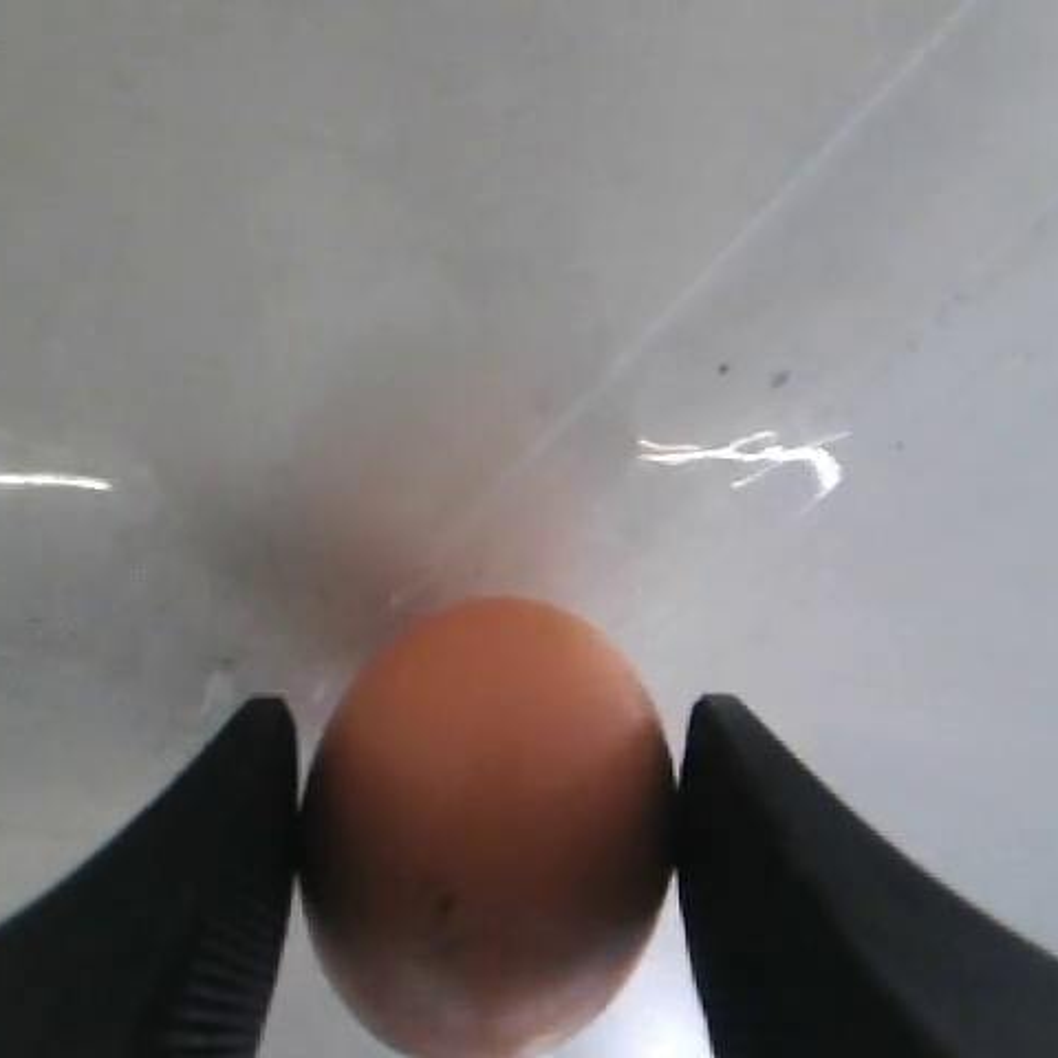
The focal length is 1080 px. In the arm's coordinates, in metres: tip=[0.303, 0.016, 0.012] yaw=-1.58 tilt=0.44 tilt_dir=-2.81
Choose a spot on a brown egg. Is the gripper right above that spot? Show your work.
Brown egg: pixel (488, 799)
Going straight down, the gripper lands at: (491, 772)
Offset right in the image: about -0.002 m
Offset up in the image: about 0.015 m, after correcting for the viewing angle (in raw pixels, the point is below the landing spot)
Image right, in the arm's axes = (cos(yaw), sin(yaw)) = (cos(-1.58), sin(-1.58)) = (-0.009, -1.000)
Image up, in the arm's axes = (-sin(yaw), cos(yaw)) = (1.000, -0.009)
Move = offset right * image right + offset up * image up = -0.002 * (-0.009, -1.000) + 0.015 * (1.000, -0.009) = (0.015, 0.002) m
New position = tip + move = (0.303, 0.016) + (0.015, 0.002) = (0.318, 0.018) m
Length of the move = sqrt(0.015^2 + 0.002^2) = 0.015 m
Lined up (within 0.02 m)? 0.015 < 0.02, so yes
